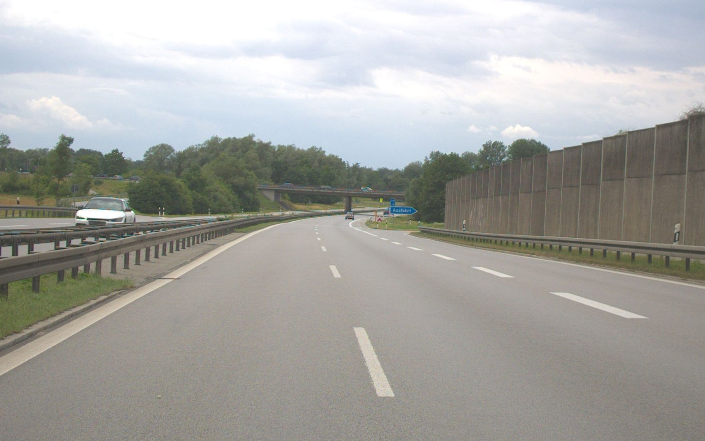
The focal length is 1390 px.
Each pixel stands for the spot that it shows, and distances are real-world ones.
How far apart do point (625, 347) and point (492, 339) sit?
1547 millimetres

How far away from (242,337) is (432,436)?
7.02m

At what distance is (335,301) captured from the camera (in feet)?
72.9

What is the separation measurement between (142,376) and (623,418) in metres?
4.39

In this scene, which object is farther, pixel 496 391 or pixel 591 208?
pixel 591 208

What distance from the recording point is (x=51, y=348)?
47.7ft

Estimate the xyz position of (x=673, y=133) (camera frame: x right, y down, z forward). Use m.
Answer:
(10.17, -2.72, 43.81)

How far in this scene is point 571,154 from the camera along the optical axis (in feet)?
203

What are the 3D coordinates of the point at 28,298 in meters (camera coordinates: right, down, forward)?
(-4.23, 1.00, 18.08)

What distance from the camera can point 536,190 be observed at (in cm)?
7147

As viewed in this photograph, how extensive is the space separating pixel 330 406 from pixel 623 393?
272 cm

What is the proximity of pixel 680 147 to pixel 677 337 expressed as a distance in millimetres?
27222

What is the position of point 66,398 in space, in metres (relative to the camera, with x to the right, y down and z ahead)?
(-2.26, 1.39, 10.92)

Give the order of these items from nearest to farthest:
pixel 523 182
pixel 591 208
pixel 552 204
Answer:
pixel 591 208 < pixel 552 204 < pixel 523 182

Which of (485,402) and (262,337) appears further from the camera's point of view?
(262,337)

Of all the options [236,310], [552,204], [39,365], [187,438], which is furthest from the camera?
[552,204]

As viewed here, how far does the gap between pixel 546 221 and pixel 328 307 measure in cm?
4839

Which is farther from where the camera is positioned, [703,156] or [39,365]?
[703,156]

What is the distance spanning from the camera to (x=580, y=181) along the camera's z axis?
5934cm

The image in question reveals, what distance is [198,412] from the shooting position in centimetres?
1023

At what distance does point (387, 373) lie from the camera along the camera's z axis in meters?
12.7

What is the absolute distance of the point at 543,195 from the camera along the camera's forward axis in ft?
227

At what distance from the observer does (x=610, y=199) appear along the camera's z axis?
53218mm
